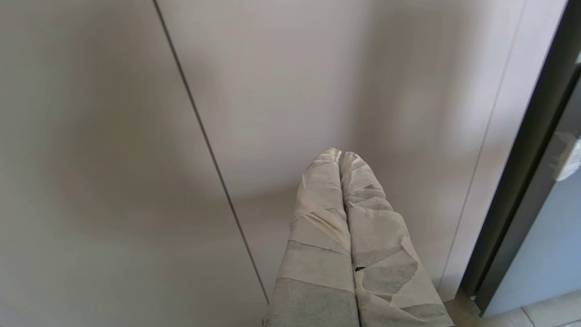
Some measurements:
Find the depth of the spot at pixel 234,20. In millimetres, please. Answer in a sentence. The spot at pixel 234,20 has a depth from the camera of 422 millimetres.
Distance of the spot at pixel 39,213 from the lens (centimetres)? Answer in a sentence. Seen from the camera, the spot at pixel 39,213 lies at a depth of 54 centimetres.
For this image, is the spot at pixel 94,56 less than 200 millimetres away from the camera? no
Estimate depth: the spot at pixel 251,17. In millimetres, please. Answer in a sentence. From the lens, the spot at pixel 251,17 is about 424 millimetres away.
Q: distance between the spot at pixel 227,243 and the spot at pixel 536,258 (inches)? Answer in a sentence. A straight line from the spot at pixel 227,243 to the spot at pixel 536,258 would be 28 inches long.
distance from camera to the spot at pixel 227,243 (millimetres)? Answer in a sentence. The depth of the spot at pixel 227,243 is 682 millimetres.
